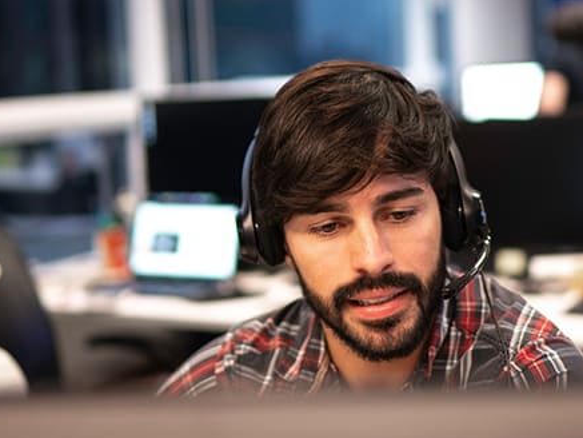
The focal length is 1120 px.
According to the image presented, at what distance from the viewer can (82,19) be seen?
4.69 meters

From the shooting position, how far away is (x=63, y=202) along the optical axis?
14.2ft

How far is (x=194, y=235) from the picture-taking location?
11.1ft

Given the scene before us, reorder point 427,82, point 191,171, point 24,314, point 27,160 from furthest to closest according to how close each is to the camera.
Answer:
point 427,82
point 27,160
point 191,171
point 24,314

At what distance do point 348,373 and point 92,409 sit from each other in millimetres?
922

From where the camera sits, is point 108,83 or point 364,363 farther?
point 108,83

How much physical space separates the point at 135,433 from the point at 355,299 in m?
0.82

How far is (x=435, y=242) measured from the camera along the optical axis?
4.04 feet

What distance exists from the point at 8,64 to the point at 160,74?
81 cm

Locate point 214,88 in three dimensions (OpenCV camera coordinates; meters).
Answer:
(-0.36, -0.61, 5.25)

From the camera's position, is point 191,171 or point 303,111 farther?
point 191,171

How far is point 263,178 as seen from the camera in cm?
127

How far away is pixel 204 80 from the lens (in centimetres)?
528

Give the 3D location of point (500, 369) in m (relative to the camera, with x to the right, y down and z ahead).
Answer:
(0.23, 0.17, 1.23)

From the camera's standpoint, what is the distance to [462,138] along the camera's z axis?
306 cm

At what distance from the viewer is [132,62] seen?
15.6 feet

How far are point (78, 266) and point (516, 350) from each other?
2809 millimetres

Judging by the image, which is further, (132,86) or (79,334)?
(132,86)

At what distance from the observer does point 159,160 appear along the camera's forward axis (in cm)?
343

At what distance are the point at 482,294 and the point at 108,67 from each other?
365 cm

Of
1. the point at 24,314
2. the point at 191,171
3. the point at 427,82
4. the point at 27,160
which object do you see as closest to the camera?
the point at 24,314

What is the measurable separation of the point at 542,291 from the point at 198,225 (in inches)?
40.7

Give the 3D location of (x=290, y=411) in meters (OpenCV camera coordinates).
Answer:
(0.00, 0.07, 0.40)
